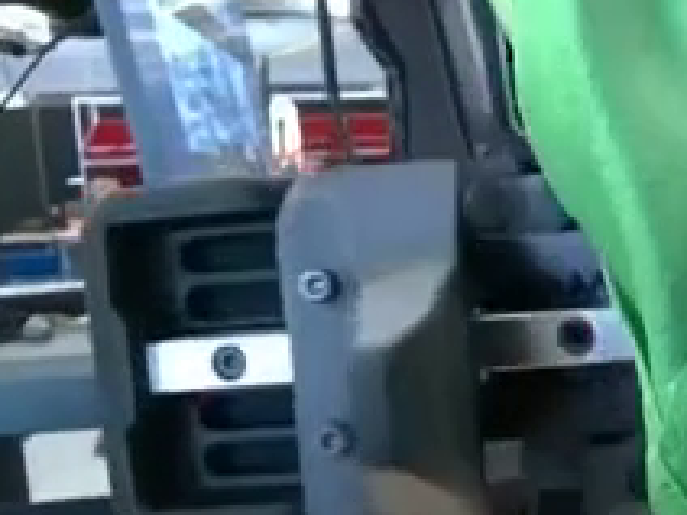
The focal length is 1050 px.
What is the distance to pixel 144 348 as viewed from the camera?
0.629 ft

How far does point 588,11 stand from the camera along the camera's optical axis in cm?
9.5

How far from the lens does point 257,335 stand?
18.8 cm

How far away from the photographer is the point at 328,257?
162 millimetres

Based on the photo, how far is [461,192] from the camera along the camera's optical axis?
0.561ft

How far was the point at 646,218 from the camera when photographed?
0.092 metres

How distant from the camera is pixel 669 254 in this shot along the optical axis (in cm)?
9.2

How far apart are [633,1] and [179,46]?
966 millimetres

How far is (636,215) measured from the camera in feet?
0.301

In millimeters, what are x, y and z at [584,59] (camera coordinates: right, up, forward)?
(22, 18, 94)

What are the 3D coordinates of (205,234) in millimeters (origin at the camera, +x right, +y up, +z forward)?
(-22, 3, 190)

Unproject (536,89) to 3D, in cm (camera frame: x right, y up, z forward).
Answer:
(1.8, 1.6, 9.8)

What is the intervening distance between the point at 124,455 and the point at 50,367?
0.734m

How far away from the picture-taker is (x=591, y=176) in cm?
9.3

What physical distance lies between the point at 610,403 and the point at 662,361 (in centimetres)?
8.3

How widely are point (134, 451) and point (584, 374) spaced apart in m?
0.078
